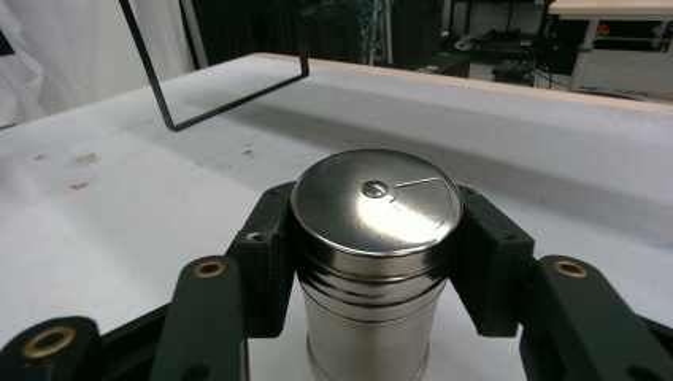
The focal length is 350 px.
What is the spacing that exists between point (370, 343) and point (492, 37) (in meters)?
3.257

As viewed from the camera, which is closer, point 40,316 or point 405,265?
point 405,265

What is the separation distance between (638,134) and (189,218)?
357 millimetres

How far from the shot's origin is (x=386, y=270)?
0.238 feet

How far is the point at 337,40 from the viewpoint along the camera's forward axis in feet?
6.474

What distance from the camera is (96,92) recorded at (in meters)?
1.495

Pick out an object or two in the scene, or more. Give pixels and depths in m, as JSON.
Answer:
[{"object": "shaker", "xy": [370, 310], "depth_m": 0.079}, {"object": "flat round lid", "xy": [376, 208], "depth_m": 0.082}]

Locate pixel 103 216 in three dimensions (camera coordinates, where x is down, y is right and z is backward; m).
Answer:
(0.019, -0.164, -0.241)

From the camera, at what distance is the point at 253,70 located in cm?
53.4

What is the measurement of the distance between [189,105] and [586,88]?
5.356 feet

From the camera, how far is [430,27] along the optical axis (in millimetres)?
2271

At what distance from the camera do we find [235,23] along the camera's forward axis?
6.054 feet

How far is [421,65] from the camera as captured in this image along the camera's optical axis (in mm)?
1646

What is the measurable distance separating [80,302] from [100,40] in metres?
1.697

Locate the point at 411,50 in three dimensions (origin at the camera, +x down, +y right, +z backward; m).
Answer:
(-0.950, 0.517, -2.324)

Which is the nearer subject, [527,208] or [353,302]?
[353,302]

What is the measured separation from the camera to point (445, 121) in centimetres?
33.0

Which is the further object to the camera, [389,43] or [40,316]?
[389,43]
